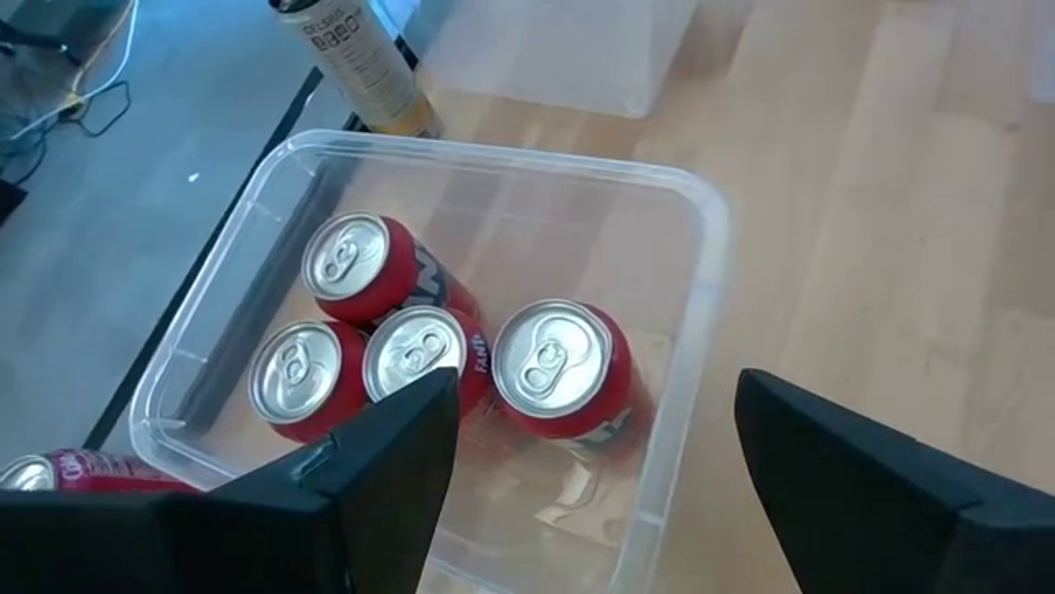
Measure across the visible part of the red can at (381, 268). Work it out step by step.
True size: about 7.5 cm
Edge pixels: (302, 276), (438, 263)
Apparent size = sqrt((438 - 302)^2 + (276 - 263)^2) = 137 px
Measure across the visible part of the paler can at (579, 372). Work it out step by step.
True size: about 5.9 cm
Edge pixels: (502, 403), (630, 353)
Apparent size = sqrt((630 - 502)^2 + (403 - 353)^2) = 137 px
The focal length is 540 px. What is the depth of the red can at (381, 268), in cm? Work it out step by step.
Depth = focal length * true size / apparent size = 540 * 7.5 / 137 = 29.6 cm
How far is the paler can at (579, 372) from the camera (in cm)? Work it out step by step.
Depth = focal length * true size / apparent size = 540 * 5.9 / 137 = 23.3 cm
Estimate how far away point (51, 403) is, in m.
1.709
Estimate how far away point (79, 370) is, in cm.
172.9
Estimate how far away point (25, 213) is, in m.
2.144
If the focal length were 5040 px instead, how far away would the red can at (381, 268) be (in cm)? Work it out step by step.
Depth = focal length * true size / apparent size = 5040 * 7.5 / 137 = 275.9 cm
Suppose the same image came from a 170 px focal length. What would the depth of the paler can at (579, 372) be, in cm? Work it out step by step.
Depth = focal length * true size / apparent size = 170 * 5.9 / 137 = 7.3 cm
